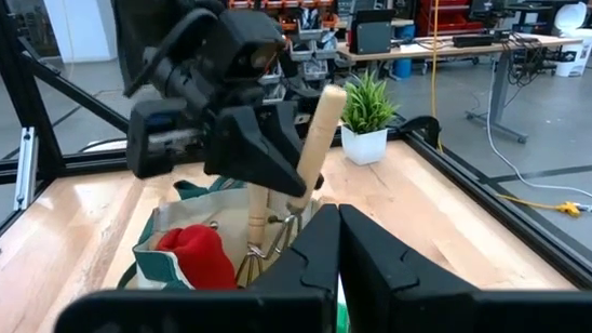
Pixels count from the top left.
Let me know the depth of the red glove at pixel (197, 255). In m, please.

0.274 metres.

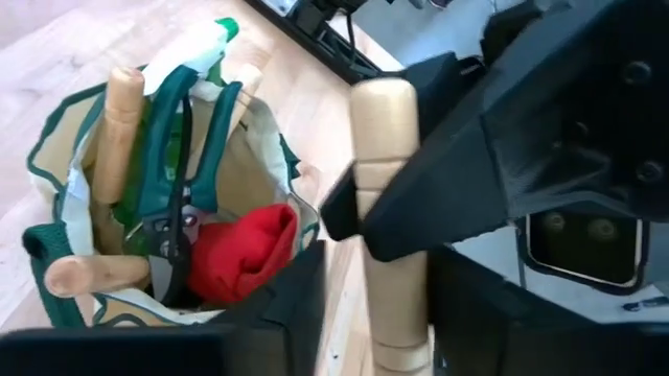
Let me know the depth of the red glove at pixel (246, 251). In m, please.

0.213 metres.

